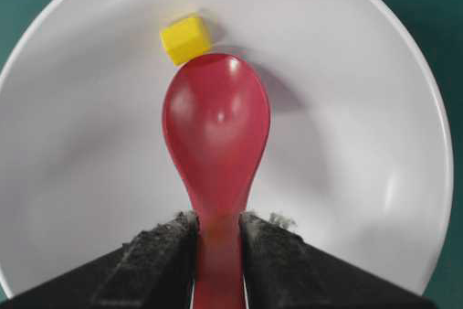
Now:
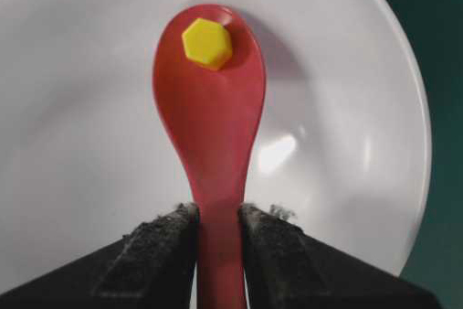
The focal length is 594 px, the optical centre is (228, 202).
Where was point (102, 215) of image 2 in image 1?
[117, 224]
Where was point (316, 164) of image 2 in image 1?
[332, 194]
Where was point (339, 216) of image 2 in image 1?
[351, 245]
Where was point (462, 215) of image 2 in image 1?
out of view
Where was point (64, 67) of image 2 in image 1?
[101, 74]
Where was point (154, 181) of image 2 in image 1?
[172, 197]
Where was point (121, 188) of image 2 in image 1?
[138, 200]
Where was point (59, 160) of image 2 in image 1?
[83, 164]
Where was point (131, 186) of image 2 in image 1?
[148, 199]
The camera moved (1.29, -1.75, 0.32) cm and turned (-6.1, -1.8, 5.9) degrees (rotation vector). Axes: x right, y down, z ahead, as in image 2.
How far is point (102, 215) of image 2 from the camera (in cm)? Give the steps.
Match in image 1: (117, 224)
Lens distortion: small
Without the rotation = (117, 224) rotated by (6.1, 1.8, -5.9) degrees = (136, 171)
Disparity in y = 171 - 215 = -44 px
Pixels from centre = 171 - 202 = -31 px
Depth = (focal length * move down - pixels from centre * move ahead) / disparity = (594 * (-1.75) - (-31) * 0.32) / (-44) = (-1039.5 - (-9.92)) / (-44) = -1029.58 / (-44) = 23.4 cm
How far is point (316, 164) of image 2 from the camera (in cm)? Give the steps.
Match in image 1: (332, 194)
Lens distortion: small
Without the rotation = (332, 194) rotated by (6.1, 1.8, -5.9) degrees = (348, 118)
Disparity in y = 118 - 164 = -46 px
Pixels from centre = 118 - 202 = -84 px
Depth = (focal length * move down - pixels from centre * move ahead) / disparity = (594 * (-1.75) - (-84) * 0.32) / (-46) = (-1039.5 - (-26.88)) / (-46) = -1012.62 / (-46) = 22.0 cm
